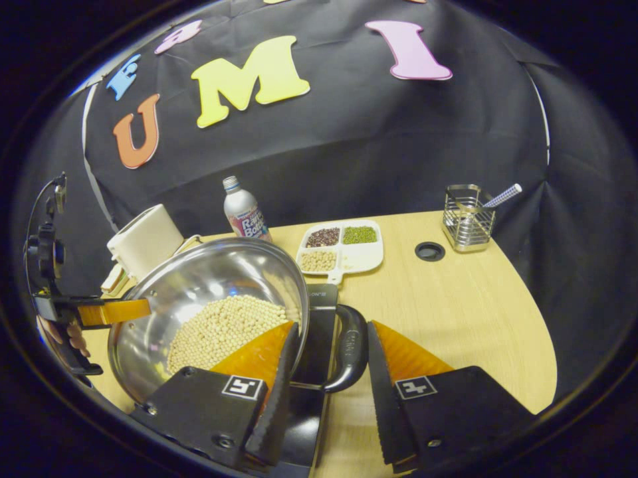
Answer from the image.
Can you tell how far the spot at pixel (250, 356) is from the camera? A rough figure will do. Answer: 9 centimetres
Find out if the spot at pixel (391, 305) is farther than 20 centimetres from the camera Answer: yes
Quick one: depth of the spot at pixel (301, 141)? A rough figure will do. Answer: 52 centimetres
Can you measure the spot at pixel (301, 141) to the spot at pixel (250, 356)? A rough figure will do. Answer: 57 centimetres
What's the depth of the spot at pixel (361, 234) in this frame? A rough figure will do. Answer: 42 centimetres
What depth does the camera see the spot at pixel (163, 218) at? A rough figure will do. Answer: 54 centimetres
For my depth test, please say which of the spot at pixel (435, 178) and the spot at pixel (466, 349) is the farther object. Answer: the spot at pixel (435, 178)
